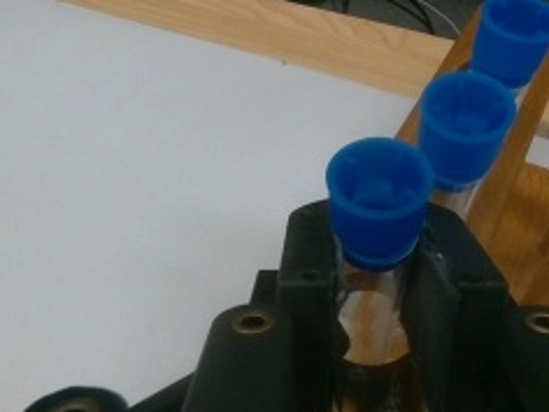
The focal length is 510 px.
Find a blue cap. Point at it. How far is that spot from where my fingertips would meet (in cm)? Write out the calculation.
Where the fingertips would meet: at (359, 247), depth ≈ 11.2 cm
Blue cap: at (378, 168), depth ≈ 7.2 cm
Ahead = object depth − fingertip depth = 7.2 − 11.2 = -4.0 cm
Right of the fingertips ≈ -0.1 cm
Down from the fingertips ≈ -1.4 cm
Straight-line distance = √(ahead² + right² + down²) = √((-4.0)² + (-0.1)² + (-1.4)²) = 4.2 cm
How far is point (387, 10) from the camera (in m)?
1.54
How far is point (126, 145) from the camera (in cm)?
27.4
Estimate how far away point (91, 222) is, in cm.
24.0
